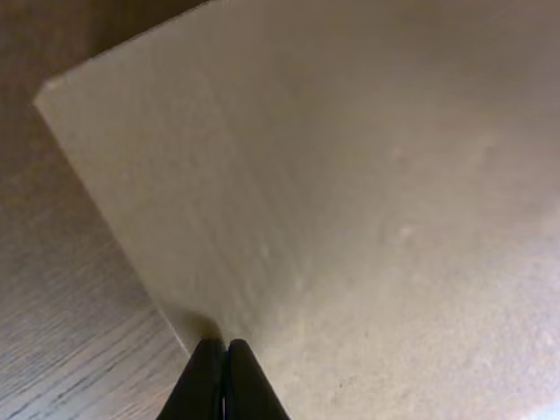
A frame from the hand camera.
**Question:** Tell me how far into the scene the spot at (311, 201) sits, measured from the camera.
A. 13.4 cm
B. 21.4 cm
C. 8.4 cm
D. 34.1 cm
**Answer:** B. 21.4 cm

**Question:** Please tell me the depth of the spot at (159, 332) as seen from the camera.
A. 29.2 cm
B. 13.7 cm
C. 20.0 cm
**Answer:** C. 20.0 cm

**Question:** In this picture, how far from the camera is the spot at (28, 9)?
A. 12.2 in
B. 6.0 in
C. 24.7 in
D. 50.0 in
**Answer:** B. 6.0 in

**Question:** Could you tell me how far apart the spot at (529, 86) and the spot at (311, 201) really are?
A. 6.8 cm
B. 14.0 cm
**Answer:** B. 14.0 cm

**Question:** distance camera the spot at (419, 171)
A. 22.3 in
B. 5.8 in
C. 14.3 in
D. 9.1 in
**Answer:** D. 9.1 in

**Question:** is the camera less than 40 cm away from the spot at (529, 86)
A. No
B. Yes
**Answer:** B. Yes

